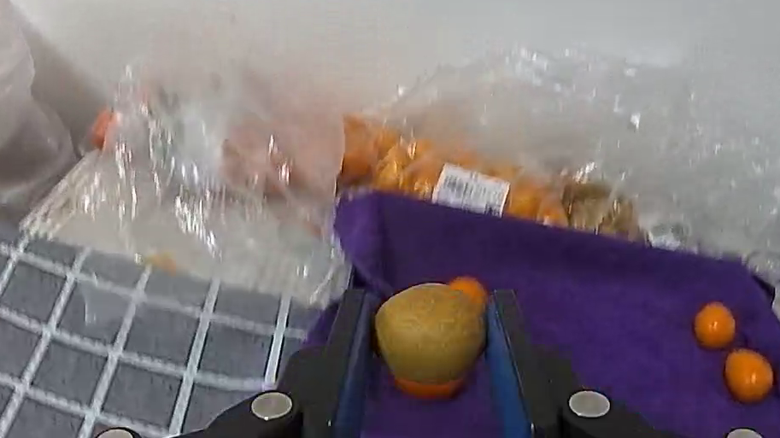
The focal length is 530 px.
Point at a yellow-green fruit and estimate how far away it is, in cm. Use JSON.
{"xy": [428, 328], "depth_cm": 10.8}
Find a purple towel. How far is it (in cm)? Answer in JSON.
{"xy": [613, 305], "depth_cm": 36.6}
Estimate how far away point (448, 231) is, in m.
0.367
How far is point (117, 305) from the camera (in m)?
0.248
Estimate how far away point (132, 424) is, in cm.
19.8
